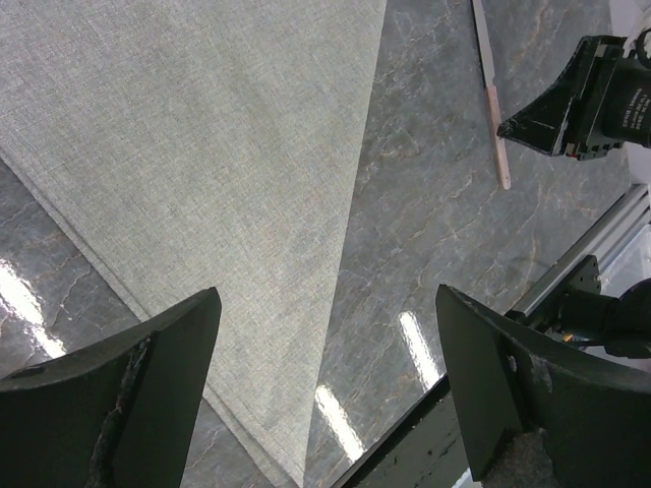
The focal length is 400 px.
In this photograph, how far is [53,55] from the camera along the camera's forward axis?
226mm

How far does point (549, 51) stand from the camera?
0.487 metres

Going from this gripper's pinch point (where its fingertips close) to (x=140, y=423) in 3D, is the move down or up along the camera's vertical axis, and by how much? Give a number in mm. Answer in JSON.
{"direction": "down", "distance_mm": 21}

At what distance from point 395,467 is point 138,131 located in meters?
0.399

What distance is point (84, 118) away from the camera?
0.779 ft

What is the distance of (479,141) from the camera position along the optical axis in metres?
0.435

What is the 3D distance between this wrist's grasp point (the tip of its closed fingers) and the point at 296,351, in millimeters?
203

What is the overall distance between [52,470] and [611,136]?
422mm

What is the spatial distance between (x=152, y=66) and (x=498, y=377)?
0.266 m

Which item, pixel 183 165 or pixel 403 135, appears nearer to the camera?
pixel 183 165

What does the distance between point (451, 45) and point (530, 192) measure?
21.3cm

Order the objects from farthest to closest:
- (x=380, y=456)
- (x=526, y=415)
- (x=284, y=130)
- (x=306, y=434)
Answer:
(x=380, y=456) → (x=306, y=434) → (x=284, y=130) → (x=526, y=415)

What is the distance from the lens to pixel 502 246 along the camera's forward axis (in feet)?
1.574

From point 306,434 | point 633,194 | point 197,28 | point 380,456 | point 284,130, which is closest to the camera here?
point 197,28

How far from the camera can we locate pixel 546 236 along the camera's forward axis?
1.736 feet

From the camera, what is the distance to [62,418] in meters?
0.062

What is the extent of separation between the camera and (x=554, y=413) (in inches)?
2.78

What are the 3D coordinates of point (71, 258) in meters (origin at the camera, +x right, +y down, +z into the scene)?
(-0.160, 0.008, 0.244)

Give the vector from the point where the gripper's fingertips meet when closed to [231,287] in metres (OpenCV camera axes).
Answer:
(-0.073, 0.012, 0.151)

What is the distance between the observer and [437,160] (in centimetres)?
40.4

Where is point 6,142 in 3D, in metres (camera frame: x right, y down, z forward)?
(-0.181, -0.057, 0.220)

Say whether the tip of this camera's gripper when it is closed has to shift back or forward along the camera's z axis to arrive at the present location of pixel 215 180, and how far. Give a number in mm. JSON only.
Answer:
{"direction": "forward", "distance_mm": 135}

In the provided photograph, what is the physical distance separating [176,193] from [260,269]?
0.085m

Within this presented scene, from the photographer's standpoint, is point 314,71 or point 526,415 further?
point 314,71

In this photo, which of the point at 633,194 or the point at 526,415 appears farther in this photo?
the point at 633,194

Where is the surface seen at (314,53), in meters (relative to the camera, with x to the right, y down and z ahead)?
(-0.013, -0.152, 0.313)

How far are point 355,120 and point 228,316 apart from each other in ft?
0.631
